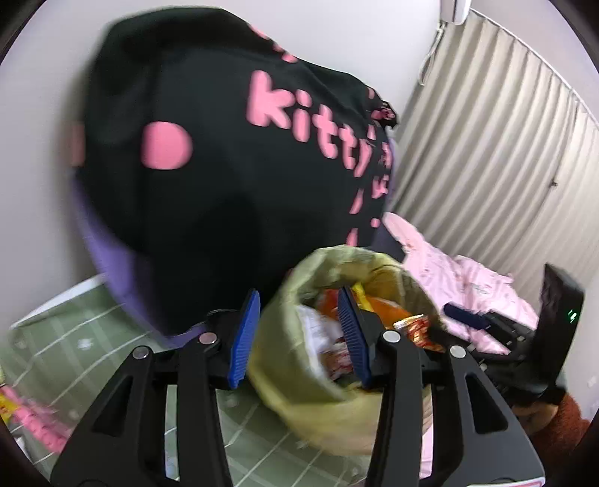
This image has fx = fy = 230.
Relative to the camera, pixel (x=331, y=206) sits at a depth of 31.2 cm.
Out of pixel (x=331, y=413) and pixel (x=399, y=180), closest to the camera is pixel (x=331, y=413).
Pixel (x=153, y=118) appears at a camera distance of 12.1 cm.
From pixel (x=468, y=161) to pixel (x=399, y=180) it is 62.6 cm.
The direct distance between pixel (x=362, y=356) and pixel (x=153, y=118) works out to 18.4 cm.
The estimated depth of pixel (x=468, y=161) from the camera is 132.8 cm.
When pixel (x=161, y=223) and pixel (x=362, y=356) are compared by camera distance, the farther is pixel (x=161, y=223).
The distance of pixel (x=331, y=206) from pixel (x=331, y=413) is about 25.0 cm.
